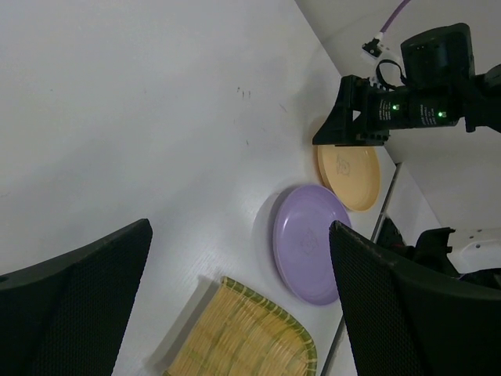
the lilac plate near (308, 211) left-right offset from the jaws	Right 4.1 inches
forward distance from fingertips along the tool axis to the lilac plate	9.1 inches
